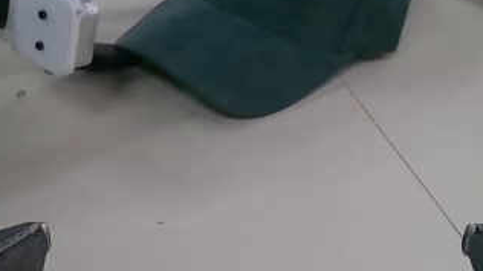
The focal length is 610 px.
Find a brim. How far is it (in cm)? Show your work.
Pixel: (245, 71)
Edges: (141, 20), (307, 93)
Apparent span = √((307 − 141)² + (93 − 20)²) = 181 px
Actual span ≈ 14.0 cm
Distance from the camera = focal length × actual span / apparent span = 610 × 14.0 / 181 = 47.2 cm
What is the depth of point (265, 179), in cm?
39.7
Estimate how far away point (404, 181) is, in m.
0.400
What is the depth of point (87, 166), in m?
0.398
